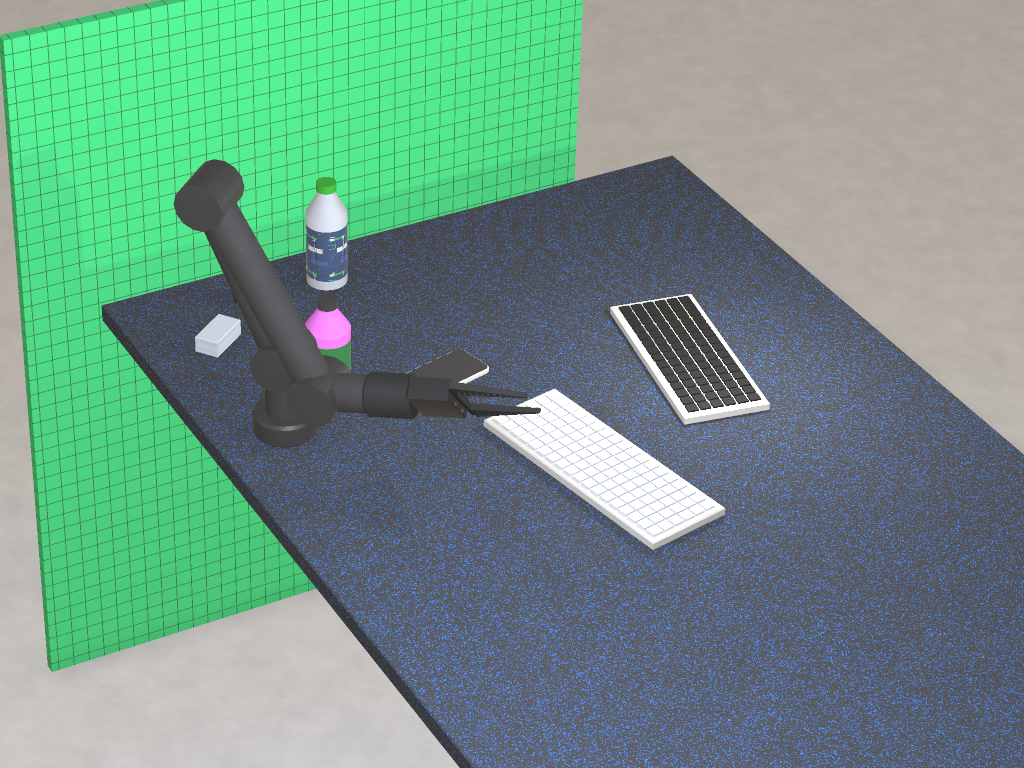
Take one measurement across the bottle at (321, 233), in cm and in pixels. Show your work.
Actual span ~ 5.9 cm
Edges: (306, 233), (346, 233)
Apparent span = 346 - 306 = 40 px
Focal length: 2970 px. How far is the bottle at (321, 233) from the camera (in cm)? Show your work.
Distance = focal length * actual span / apparent span = 2970 * 5.9 / 40 = 438.1 cm
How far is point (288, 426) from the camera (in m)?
4.092
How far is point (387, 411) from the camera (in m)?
4.009
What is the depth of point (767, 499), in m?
4.042
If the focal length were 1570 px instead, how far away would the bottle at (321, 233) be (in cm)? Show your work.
Distance = focal length * actual span / apparent span = 1570 * 5.9 / 40 = 231.6 cm
